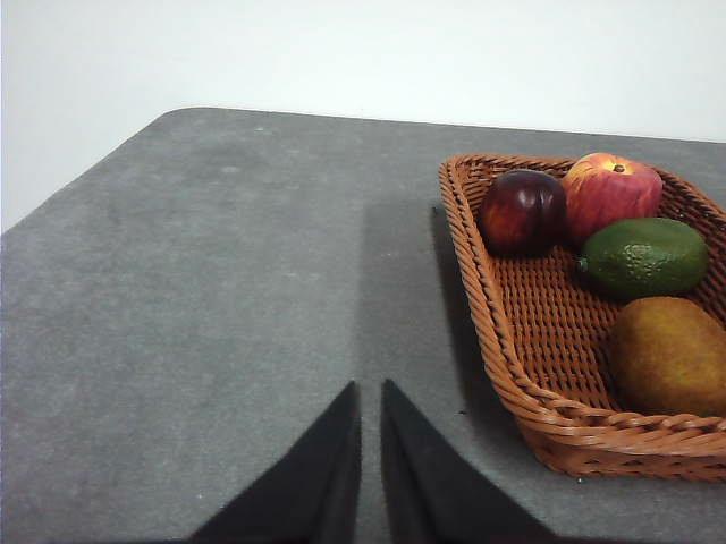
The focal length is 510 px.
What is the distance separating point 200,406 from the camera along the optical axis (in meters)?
0.265

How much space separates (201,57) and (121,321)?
46.7 cm

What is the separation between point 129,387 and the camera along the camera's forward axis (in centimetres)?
27.4

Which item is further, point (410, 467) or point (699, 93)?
point (699, 93)

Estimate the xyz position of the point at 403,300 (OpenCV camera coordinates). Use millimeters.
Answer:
(22, 19, 355)

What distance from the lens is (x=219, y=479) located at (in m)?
0.231

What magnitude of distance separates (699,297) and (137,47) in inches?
26.48

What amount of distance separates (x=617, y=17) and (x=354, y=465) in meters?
0.710

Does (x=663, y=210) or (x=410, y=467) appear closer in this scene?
(x=410, y=467)

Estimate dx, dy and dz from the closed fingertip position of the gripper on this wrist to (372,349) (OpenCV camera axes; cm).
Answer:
(0.0, 1.7, 18.7)

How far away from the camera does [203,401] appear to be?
268mm

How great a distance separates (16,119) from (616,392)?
2.567ft

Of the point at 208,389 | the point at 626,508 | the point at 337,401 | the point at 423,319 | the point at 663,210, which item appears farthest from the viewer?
the point at 663,210

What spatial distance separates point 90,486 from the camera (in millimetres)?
224

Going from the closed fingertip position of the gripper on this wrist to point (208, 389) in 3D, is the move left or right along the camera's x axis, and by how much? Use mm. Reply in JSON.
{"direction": "left", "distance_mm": 88}

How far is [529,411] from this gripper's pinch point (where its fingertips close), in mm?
100

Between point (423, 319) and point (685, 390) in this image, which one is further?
point (423, 319)

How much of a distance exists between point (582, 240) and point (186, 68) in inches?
21.47

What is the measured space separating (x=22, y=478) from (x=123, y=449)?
4.1cm

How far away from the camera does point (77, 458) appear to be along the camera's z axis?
9.27 inches

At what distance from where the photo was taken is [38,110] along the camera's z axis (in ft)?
2.259

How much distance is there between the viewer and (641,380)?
0.825 feet

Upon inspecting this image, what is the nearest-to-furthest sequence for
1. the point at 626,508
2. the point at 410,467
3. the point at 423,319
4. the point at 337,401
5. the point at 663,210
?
the point at 410,467 → the point at 337,401 → the point at 626,508 → the point at 423,319 → the point at 663,210

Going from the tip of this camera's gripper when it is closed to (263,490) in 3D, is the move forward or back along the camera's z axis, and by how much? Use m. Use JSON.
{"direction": "back", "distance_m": 0.045}

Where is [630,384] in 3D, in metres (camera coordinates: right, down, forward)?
(0.130, 0.057, 0.261)

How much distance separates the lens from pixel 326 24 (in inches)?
25.39

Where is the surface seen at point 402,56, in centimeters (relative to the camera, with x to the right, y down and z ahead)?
(3.9, -28.0, 66.6)
